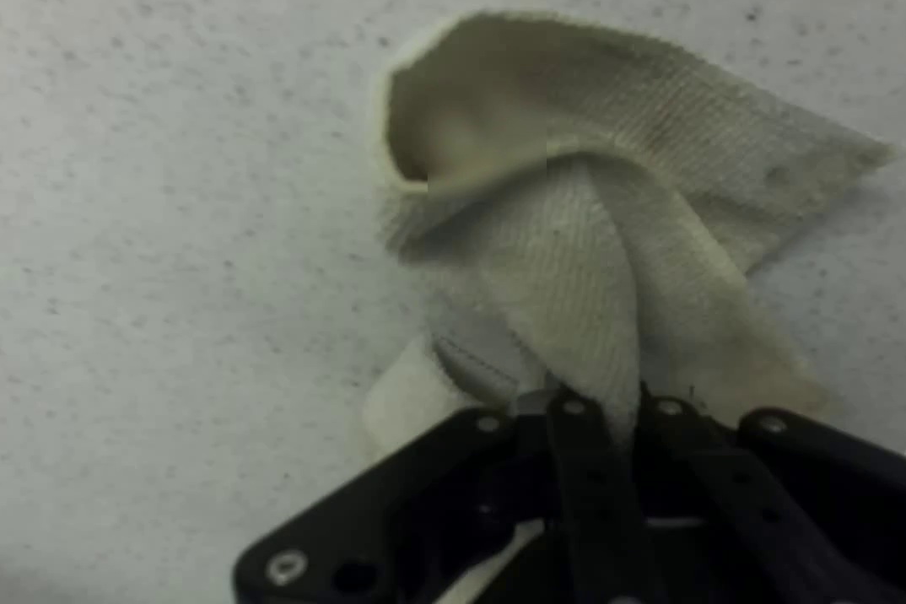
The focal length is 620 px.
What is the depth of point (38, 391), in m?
0.192
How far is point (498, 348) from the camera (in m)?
0.179
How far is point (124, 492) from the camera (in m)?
0.212
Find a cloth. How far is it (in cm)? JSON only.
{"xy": [602, 175], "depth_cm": 14.7}
